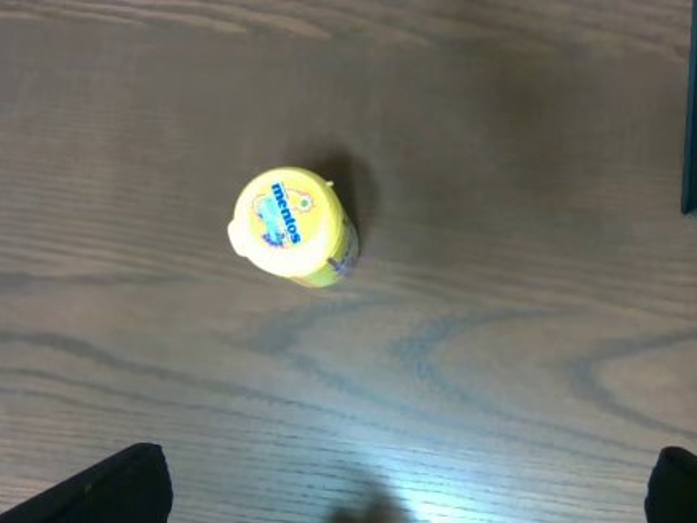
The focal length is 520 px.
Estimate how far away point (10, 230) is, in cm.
36.6
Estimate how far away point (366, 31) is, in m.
0.369
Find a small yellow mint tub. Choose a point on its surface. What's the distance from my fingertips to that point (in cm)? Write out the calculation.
Where the fingertips would meet: pixel (398, 474), depth ≈ 9.5 cm
Small yellow mint tub: pixel (291, 227), depth ≈ 26.2 cm
Ahead = object depth - fingertip depth = 26.2 - 9.5 = 16.7 cm
Right of the fingertips ≈ -5.5 cm
Down from the fingertips ≈ -6.5 cm
Distance = √(ahead² + right² + down²) = √(16.7² + (-5.5)² + (-6.5)²) = 18.7 cm
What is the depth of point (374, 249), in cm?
35.4
